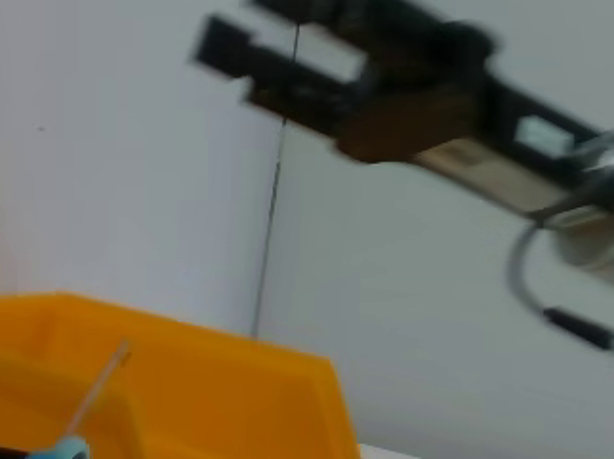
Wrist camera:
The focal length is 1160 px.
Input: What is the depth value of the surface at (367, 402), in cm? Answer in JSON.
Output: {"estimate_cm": 93.0}
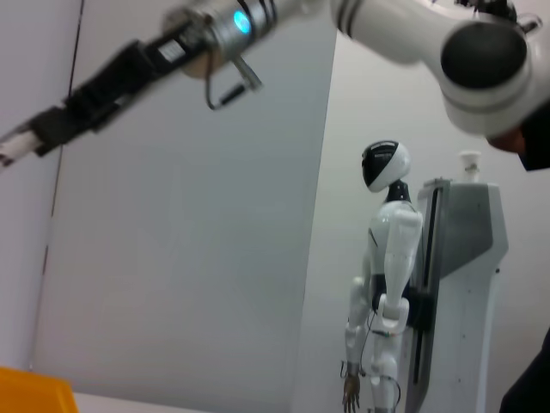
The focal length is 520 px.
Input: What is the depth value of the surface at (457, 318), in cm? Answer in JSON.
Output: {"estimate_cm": 194.7}
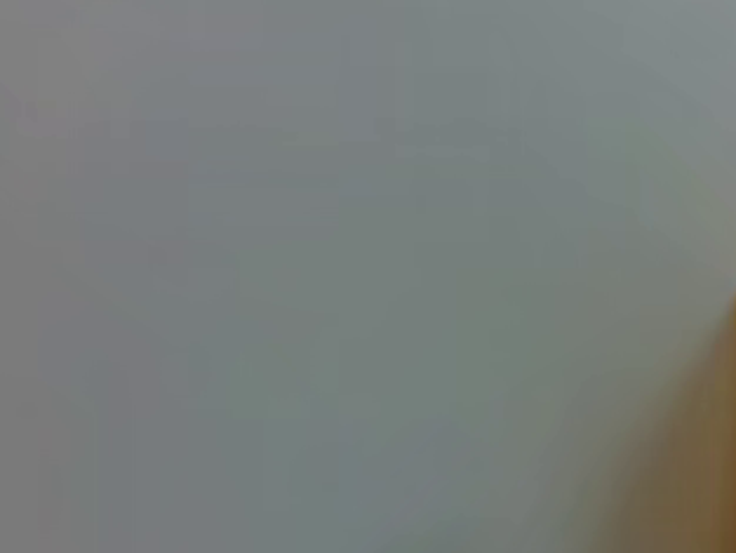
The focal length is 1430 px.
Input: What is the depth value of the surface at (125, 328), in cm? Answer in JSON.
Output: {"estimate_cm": 31.8}
